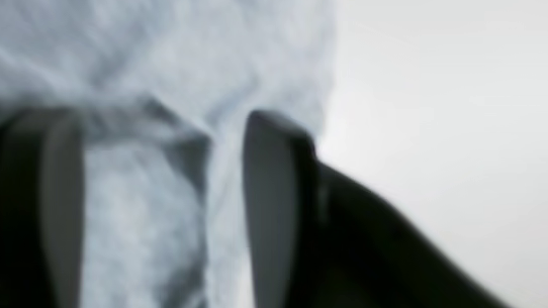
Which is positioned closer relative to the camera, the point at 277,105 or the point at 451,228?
the point at 277,105

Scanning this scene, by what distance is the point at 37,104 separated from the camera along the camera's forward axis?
18.5 cm

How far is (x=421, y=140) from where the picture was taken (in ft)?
1.277

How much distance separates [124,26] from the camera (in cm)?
21.6

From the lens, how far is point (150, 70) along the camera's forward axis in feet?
0.739

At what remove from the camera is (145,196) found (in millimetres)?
221

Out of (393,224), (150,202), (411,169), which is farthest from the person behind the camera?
(411,169)

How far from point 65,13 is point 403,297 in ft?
0.556

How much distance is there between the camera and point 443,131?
0.410 meters

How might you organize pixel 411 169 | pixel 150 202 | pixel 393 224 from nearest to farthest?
pixel 393 224, pixel 150 202, pixel 411 169

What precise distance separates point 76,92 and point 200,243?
8.7cm

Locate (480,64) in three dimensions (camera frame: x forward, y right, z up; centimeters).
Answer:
(45.7, 14.9, 6.6)

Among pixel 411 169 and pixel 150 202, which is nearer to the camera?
pixel 150 202

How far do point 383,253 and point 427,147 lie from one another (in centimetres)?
32.8

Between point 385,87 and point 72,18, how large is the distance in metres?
0.214

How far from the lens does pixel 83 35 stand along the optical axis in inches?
7.94

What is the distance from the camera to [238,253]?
0.853 feet

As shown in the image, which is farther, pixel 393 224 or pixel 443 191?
pixel 443 191

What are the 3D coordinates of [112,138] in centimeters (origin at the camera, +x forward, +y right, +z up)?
(20.9, -6.3, 0.6)

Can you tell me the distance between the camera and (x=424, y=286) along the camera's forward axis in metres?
0.072

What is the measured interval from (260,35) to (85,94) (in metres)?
0.104

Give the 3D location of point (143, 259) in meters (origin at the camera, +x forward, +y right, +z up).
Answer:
(0.219, -0.053, -0.043)

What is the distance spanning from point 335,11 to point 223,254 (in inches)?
5.97
